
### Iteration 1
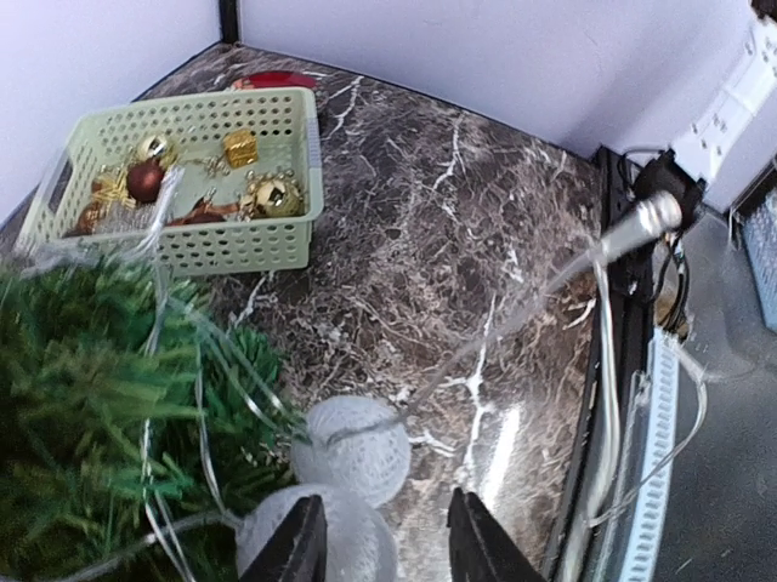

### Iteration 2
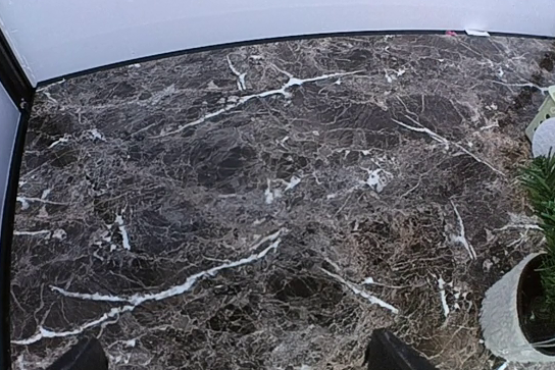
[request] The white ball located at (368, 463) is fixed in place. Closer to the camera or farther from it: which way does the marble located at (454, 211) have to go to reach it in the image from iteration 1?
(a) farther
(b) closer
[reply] (b)
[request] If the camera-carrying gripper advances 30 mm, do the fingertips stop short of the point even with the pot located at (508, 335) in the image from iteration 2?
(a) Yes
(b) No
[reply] (a)
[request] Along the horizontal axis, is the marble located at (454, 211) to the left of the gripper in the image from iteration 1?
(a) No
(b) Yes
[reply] (a)
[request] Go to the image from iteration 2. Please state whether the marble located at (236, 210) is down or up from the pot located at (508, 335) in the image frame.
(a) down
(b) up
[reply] (b)
